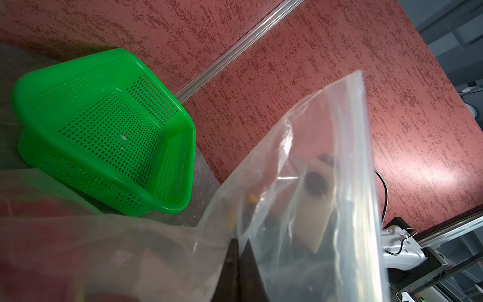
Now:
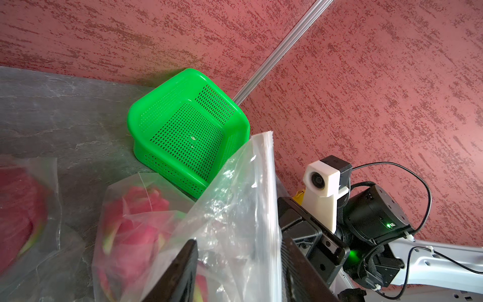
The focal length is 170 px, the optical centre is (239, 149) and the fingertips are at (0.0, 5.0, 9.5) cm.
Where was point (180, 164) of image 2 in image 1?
[109, 168]
